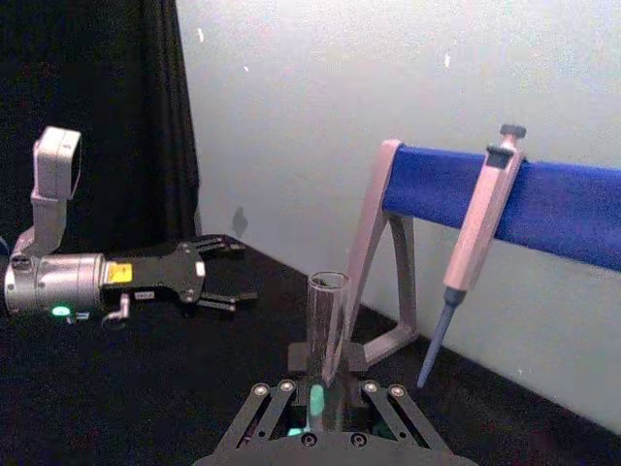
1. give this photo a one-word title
robotics
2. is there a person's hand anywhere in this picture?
no, there's no hand in view.
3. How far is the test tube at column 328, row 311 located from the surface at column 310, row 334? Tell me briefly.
About 1.2 centimeters.
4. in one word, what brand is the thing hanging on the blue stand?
unknown
